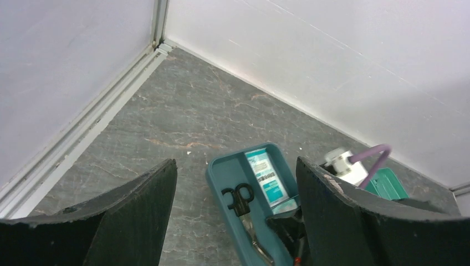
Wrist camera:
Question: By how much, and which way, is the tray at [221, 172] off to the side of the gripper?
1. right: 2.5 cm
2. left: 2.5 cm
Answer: 2

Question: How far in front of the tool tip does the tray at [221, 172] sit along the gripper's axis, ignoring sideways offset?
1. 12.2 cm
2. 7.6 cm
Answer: 1

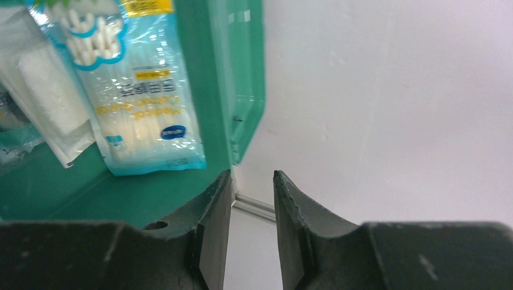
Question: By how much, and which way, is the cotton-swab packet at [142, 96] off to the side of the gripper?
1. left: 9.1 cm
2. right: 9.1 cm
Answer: 1

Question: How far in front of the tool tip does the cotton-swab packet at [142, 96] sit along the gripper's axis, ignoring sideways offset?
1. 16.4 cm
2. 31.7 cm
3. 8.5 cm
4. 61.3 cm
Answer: 3

